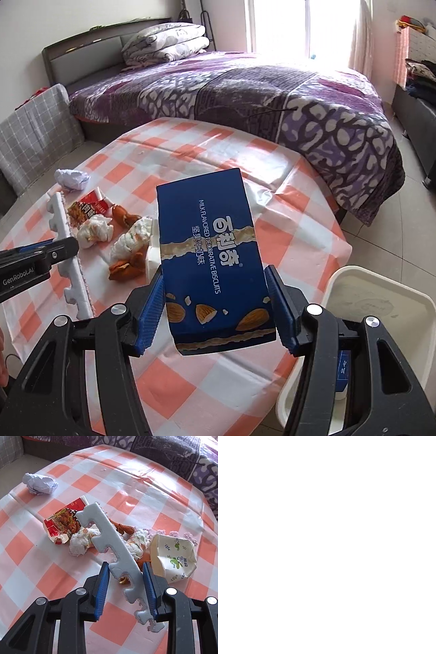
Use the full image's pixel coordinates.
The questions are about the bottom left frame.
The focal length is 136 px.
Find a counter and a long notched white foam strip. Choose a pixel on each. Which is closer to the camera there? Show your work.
Counter: pixel (25, 545), depth ≈ 20.8 cm
Long notched white foam strip: pixel (111, 545), depth ≈ 11.7 cm
Depths: 11.7 < 20.8
Closer to the camera: long notched white foam strip
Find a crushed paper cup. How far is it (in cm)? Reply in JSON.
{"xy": [172, 559], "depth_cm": 22.0}
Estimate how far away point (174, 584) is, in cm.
22.0
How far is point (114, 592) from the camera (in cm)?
20.0
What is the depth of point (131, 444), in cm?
47.1
